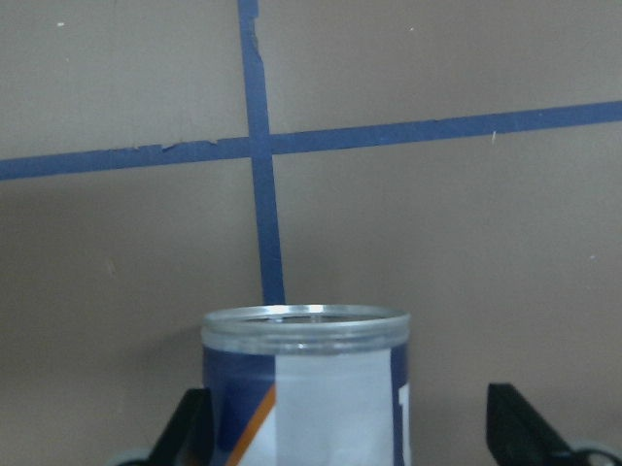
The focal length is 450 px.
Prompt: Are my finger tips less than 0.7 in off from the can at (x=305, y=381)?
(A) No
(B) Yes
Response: (A)

